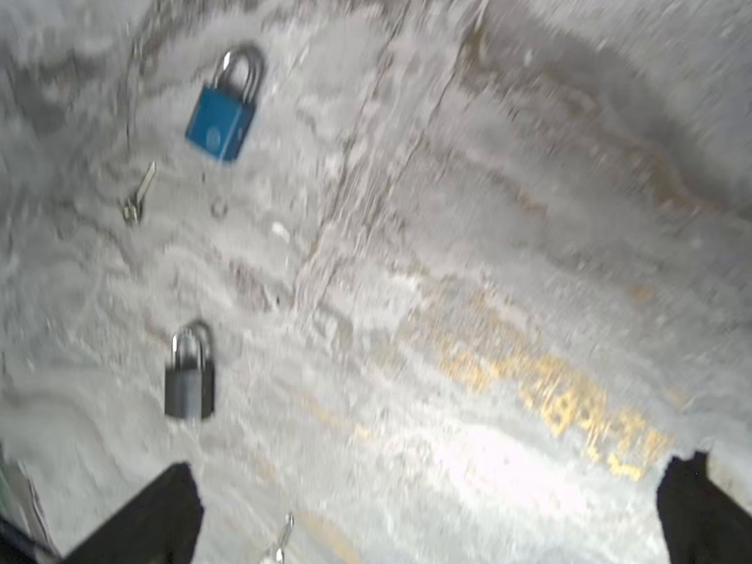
**Question:** Looking at the frame, which way is the silver key at pixel <133, 209> from the blue padlock at pixel <226, 104>, up or down?
**Answer:** Down.

**Question:** If we moved the blue padlock at pixel <226, 104> instead of the camera, which way sideways would it need to go to be horizontally centred in the photo?
**Answer:** Right.

**Question:** Starting from the blue padlock at pixel <226, 104>, which way in the image do you go to reach the black padlock at pixel <189, 375>: up or down?
**Answer:** Down.

**Question:** Give the horizontal direction the black padlock at pixel <189, 375> has to move in to be centred in the image.
**Answer:** Right.

